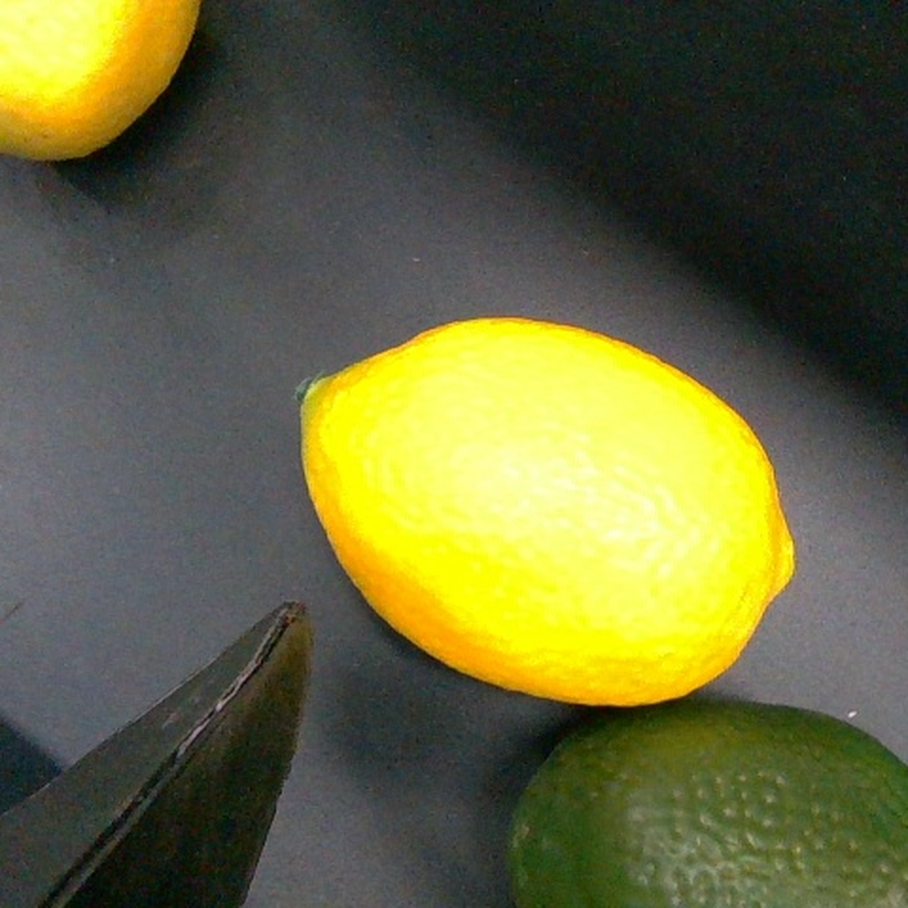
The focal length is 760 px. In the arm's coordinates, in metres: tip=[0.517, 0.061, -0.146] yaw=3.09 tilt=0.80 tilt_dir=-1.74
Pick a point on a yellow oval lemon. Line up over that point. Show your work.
Yellow oval lemon: at (543, 507)
Spot straight below the gripper: (583, 637)
Offset right in the picture ≈ -0.008 m
Offset up in the picture ≈ 0.019 m
Picture right, in the arm's axes = (cos(yaw), sin(yaw)) = (cos(3.09), sin(3.09)) = (-0.999, 0.052)
Picture up, in the arm's axes = (-sin(yaw), cos(yaw)) = (-0.052, -0.999)
Move = offset right × picture right + offset up × picture up = -0.008 × (-0.999, 0.052) + 0.019 × (-0.052, -0.999) = (0.007, -0.019) m
New position = tip + move = (0.517, 0.061) + (0.007, -0.019) = (0.524, 0.042) m
Length of the move = √(0.007² + (-0.019)²) = 0.02025 m
Lined up before moving (within 0.02 m)? 0.02025 ≥ 0.02, so no
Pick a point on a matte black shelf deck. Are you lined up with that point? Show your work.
Matte black shelf deck: at (135, 377)
Spot straight below the gripper: (583, 637)
Offset right in the picture ≈ -0.096 m
Offset up in the picture ≈ 0.058 m
Picture right, in the arm's axes = (cos(yaw), sin(yaw)) = (cos(3.09), sin(3.09)) = (-0.999, 0.052)
Picture up, in the arm's axes = (-sin(yaw), cos(yaw)) = (-0.052, -0.999)
Move = offset right × picture right + offset up × picture up = -0.096 × (-0.999, 0.052) + 0.058 × (-0.052, -0.999) = (0.093, -0.063) m
New position = tip + move = (0.517, 0.061) + (0.093, -0.063) = (0.610, -0.002) m
Length of the move = √(0.093² + (-0.063)²) = 0.112 m
Lined up (within 0.02 m)? 0.112 ≥ 0.02, so no
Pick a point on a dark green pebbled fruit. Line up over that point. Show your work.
Dark green pebbled fruit: at (738, 818)
Spot straight below the gripper: (583, 637)
Offset right in the picture ≈ 0.026 m
Offset up in the picture ≈ -0.028 m
Picture right, in the arm's axes = (cos(yaw), sin(yaw)) = (cos(3.09), sin(3.09)) = (-0.999, 0.052)
Picture up, in the arm's axes = (-sin(yaw), cos(yaw)) = (-0.052, -0.999)
Move = offset right × picture right + offset up × picture up = 0.026 × (-0.999, 0.052) + (-0.028) × (-0.052, -0.999) = (-0.025, 0.029) m
New position = tip + move = (0.517, 0.061) + (-0.025, 0.029) = (0.492, 0.090) m
Length of the move = √((-0.025)² + 0.029²) = 0.038 m
Lined up before moving (within 0.02 m)? 0.038 ≥ 0.02, so no
